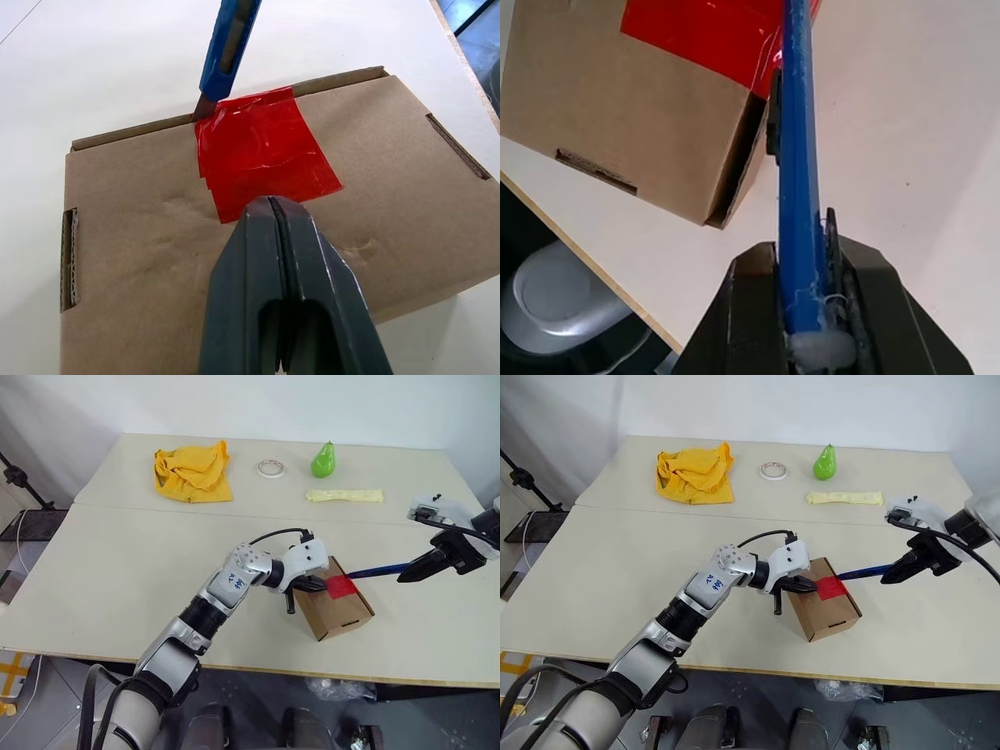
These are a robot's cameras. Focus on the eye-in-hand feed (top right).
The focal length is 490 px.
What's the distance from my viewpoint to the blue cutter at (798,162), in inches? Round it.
3

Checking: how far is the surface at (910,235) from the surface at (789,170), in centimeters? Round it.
16

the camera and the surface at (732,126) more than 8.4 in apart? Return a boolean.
False

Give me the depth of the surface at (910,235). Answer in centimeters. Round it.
22

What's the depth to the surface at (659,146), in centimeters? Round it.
17

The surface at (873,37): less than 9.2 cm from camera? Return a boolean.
False

